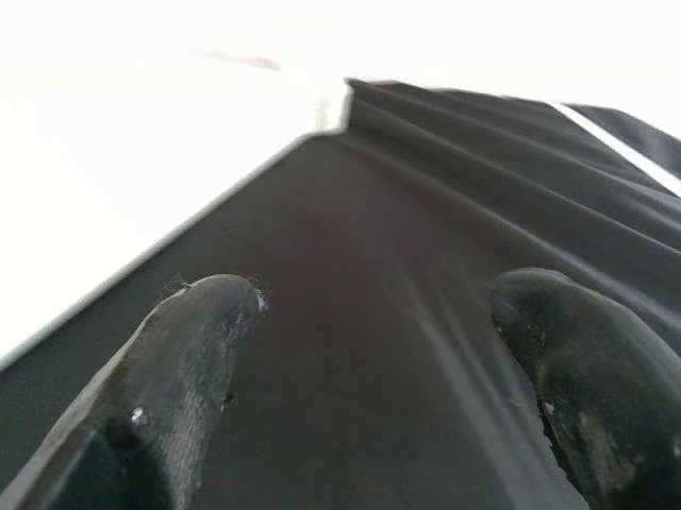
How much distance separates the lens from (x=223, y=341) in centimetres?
7.9

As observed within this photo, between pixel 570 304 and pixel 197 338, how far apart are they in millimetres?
66

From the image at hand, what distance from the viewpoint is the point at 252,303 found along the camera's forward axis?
98 mm

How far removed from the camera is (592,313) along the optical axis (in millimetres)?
74

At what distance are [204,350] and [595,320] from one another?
66 mm

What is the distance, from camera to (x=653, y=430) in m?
0.058

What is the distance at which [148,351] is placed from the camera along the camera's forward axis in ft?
0.212

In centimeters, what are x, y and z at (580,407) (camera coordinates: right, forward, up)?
(3.8, 6.8, -2.5)

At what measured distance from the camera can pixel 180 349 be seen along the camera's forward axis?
6.7 centimetres

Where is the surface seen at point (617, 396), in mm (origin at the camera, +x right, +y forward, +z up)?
(41, 62, -22)

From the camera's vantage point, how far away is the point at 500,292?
98 mm

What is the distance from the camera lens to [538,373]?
0.081 metres

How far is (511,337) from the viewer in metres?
0.093

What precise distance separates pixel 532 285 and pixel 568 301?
0.036ft

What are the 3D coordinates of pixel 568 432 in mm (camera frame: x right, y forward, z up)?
(38, 72, -31)

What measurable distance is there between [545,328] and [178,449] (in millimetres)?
66

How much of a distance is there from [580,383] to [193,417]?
0.061 meters
